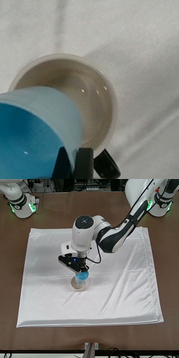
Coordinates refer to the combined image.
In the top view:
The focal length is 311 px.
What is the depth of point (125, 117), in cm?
34.1
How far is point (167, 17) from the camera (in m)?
0.36
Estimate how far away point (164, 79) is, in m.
0.35
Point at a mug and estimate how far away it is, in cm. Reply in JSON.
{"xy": [86, 90], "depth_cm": 34.2}
